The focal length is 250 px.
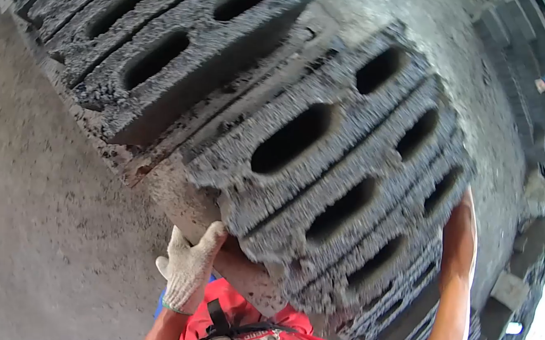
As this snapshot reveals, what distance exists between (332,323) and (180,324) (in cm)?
21.1

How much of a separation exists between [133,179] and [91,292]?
1367mm

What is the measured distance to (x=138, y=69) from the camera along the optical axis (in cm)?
21.7

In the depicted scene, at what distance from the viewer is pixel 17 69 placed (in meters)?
0.99

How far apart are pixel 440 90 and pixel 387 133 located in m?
0.11

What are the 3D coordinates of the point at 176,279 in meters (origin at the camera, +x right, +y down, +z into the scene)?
(-0.124, 0.148, 0.298)

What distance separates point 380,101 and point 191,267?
0.968 feet

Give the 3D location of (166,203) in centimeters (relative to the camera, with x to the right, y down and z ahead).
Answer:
(-14.7, 4.8, 32.9)

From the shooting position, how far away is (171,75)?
21.1 centimetres

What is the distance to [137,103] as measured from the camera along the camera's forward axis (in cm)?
20.6

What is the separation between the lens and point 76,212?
1105mm

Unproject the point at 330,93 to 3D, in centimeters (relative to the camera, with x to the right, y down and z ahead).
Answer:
(5.2, -6.7, 21.3)

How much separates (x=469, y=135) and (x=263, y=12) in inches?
75.48

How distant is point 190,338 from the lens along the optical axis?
38.8 centimetres

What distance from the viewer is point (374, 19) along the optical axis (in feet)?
4.25

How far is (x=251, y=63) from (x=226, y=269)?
0.32 m

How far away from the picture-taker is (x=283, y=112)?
0.20 meters

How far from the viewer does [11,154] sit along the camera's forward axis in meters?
0.97
